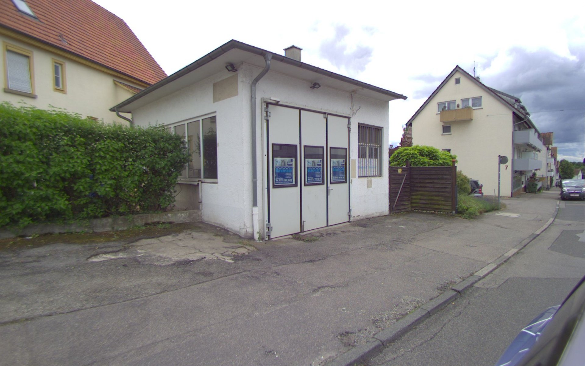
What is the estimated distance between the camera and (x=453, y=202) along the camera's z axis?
12065 mm

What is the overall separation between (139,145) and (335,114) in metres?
5.44

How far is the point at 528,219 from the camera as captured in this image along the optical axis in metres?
11.6

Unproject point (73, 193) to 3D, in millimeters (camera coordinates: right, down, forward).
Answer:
(-5020, 324, 7068)

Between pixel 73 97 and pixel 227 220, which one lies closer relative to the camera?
pixel 227 220

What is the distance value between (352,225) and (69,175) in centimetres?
730

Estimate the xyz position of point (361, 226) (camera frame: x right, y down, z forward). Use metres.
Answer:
(2.16, 1.35, 8.97)

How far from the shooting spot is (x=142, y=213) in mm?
7600

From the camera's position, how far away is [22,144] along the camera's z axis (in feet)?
20.0

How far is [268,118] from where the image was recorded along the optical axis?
7.24 meters

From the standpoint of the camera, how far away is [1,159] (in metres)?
5.93

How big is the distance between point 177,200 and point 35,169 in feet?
12.8

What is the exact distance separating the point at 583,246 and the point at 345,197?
18.8ft

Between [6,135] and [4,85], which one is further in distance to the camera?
[4,85]

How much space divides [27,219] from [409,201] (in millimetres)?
12366

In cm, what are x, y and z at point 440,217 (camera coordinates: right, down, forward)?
(544, 132, 1086)

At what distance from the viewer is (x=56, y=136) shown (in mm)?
6538

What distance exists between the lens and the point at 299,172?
316 inches

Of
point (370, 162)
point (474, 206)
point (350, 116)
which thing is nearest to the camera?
point (350, 116)

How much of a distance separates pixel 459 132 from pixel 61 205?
36.9 metres

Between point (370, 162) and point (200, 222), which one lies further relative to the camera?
point (370, 162)

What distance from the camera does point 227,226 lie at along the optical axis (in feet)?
24.8

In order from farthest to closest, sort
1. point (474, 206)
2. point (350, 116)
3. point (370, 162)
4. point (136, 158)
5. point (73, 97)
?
point (73, 97)
point (474, 206)
point (370, 162)
point (350, 116)
point (136, 158)
